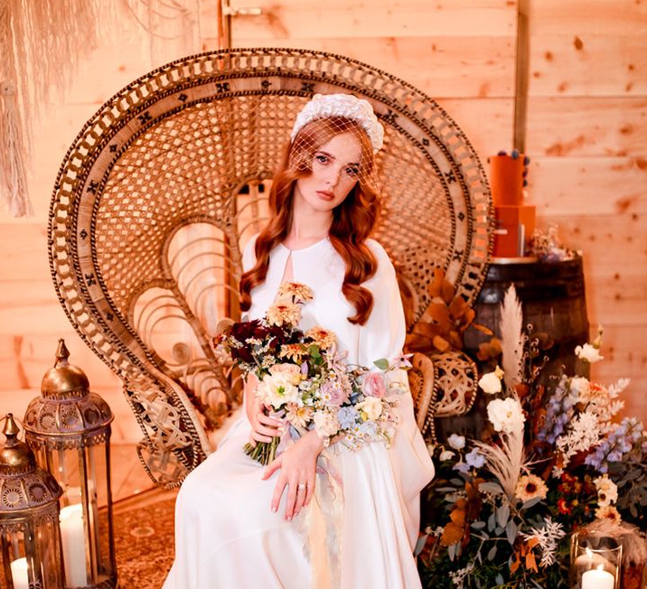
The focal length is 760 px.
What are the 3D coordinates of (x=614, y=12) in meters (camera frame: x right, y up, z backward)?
(1.12, 1.09, -2.93)

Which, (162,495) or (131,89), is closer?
(131,89)

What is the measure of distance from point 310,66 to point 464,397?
3.78ft

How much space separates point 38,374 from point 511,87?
7.41ft

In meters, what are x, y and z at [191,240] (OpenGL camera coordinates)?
(-0.48, 0.20, -2.79)

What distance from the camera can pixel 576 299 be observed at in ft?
7.97

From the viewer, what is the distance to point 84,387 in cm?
195

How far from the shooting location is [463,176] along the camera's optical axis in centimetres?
232

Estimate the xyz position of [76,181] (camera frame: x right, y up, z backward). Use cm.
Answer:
(-67, 31, -208)

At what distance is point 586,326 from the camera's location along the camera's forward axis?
2471mm

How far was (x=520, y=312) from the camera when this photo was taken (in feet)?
7.41

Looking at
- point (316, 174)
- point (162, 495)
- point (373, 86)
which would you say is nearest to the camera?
point (316, 174)

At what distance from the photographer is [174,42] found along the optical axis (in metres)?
2.64

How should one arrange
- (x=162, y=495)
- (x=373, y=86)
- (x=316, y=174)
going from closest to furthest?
(x=316, y=174) < (x=373, y=86) < (x=162, y=495)

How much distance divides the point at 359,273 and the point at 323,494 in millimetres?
537

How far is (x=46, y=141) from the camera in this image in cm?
298

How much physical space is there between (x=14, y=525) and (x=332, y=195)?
106 centimetres

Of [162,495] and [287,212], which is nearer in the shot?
[287,212]

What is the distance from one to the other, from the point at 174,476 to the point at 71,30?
52.8 inches

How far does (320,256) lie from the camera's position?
6.41ft

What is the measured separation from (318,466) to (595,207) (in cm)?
190

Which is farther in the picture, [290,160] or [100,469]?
[100,469]

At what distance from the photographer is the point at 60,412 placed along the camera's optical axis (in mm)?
1906
